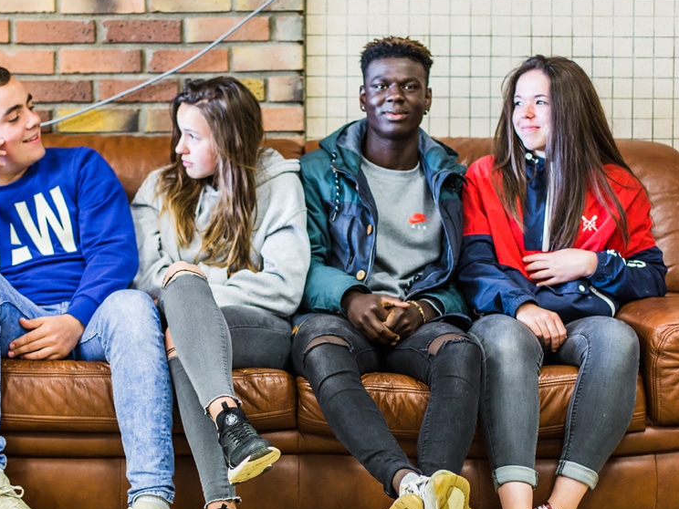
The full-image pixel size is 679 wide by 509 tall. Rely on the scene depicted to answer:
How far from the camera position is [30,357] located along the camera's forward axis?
202cm

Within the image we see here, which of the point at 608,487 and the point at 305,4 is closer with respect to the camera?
the point at 608,487

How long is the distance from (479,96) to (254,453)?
1471mm

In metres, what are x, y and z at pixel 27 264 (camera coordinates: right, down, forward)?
(-0.73, 0.02, 2.23)

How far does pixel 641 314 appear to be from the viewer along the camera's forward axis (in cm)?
207

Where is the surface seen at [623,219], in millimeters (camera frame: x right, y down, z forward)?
(670, -83, 2227)

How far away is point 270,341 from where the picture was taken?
2.03 metres

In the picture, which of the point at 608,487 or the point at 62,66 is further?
the point at 62,66

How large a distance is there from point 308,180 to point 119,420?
767mm

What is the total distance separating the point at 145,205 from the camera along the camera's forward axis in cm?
232

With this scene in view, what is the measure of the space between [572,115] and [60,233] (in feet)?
4.13

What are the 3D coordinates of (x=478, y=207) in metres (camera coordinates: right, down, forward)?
(0.34, -0.11, 2.29)

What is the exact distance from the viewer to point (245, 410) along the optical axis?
1951mm

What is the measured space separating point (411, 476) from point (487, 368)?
33cm

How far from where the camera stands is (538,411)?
6.27 ft

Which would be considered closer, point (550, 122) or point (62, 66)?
point (550, 122)

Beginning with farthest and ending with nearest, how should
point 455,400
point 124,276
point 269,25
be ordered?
point 269,25 > point 124,276 > point 455,400

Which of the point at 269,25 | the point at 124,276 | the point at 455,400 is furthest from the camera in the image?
the point at 269,25

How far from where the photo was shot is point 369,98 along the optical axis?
2341mm

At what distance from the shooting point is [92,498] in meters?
2.03

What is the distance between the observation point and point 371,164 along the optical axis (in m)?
2.37

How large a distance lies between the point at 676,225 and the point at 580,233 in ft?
1.23

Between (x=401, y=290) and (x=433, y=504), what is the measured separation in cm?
70
